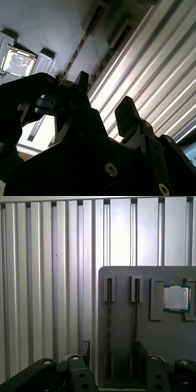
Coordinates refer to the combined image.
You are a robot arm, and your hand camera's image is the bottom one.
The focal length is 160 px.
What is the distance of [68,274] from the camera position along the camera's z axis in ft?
0.80

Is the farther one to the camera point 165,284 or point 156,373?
point 165,284

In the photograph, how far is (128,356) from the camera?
233mm

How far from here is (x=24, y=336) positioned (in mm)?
252

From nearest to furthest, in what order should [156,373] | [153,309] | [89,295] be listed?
[156,373] < [153,309] < [89,295]

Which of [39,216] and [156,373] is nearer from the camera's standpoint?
[156,373]

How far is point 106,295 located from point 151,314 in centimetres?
6.8

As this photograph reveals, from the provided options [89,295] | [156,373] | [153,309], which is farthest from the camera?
[89,295]

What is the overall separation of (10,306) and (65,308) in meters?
0.09

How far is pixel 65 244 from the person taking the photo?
242 mm

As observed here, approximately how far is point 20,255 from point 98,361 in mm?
199

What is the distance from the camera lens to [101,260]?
0.24 metres

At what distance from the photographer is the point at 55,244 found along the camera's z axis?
0.800 feet

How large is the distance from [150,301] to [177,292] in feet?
0.12

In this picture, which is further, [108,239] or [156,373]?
[108,239]

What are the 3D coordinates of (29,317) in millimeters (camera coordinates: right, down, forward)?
(-106, 37, 251)

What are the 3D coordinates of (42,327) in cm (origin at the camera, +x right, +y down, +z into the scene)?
(-8.6, 5.2, 24.9)

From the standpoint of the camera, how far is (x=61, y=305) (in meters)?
0.24

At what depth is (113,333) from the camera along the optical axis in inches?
9.18

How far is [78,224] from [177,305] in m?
0.18

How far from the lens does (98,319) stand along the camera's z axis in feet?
0.78

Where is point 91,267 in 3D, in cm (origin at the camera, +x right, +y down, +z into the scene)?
(-0.9, -4.0, 24.0)

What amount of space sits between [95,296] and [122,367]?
0.11 m
